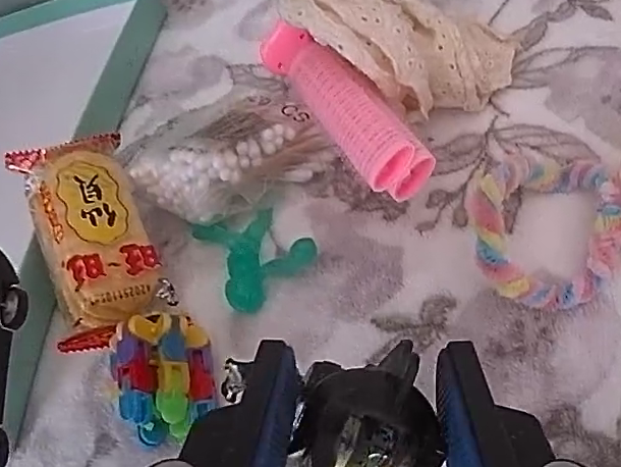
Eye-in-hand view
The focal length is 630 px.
Relative to the pink comb at (333, 89), how far left/right, up/down and forward/back is the green toy at (247, 273), using the camera's directions? -> left by 3.3 centimeters, then down by 7.1 centimeters, then forward by 0.3 centimeters
I need to know whether the pink comb is narrow enough for fingers that open to 1.4 centimeters. Is it? Answer yes or no. -> no
